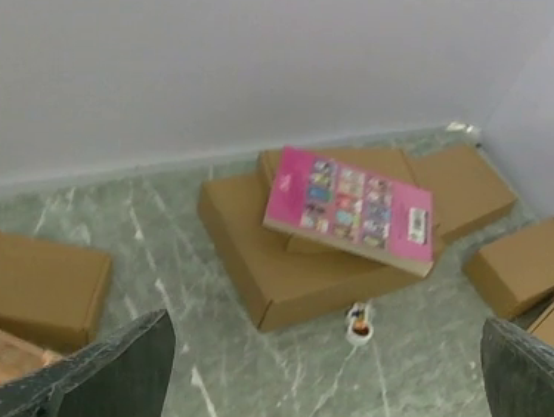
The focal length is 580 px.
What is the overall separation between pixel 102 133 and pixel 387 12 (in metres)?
0.384

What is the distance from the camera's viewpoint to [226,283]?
0.693 meters

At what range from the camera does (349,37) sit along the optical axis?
0.753 m

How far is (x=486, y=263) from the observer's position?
75.0 centimetres

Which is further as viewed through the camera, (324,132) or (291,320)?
(324,132)

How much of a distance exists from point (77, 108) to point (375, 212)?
0.359 m

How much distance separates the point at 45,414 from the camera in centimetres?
9.2

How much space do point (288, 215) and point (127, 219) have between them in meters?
0.207

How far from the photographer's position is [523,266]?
754 millimetres

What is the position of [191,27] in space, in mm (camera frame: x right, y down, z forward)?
(-91, -194, 653)

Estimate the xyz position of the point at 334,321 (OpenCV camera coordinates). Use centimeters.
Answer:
(7.0, 13.7, 69.2)

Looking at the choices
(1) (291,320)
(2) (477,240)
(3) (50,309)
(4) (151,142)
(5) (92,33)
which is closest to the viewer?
(3) (50,309)

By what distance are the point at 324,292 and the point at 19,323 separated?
1.019 feet

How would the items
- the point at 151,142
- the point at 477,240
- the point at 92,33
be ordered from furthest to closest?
the point at 477,240 → the point at 151,142 → the point at 92,33

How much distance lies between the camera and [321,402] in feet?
2.036

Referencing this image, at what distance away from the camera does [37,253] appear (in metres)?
0.604

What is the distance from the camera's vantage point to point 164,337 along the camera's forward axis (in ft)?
0.467

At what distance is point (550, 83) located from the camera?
2.959 ft

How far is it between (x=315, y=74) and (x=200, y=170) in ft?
0.658

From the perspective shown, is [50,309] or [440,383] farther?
[440,383]

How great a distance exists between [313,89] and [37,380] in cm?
73.8

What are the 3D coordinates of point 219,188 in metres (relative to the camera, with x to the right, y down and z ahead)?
(-0.068, -0.023, 0.707)

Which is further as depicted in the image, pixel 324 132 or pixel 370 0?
pixel 324 132
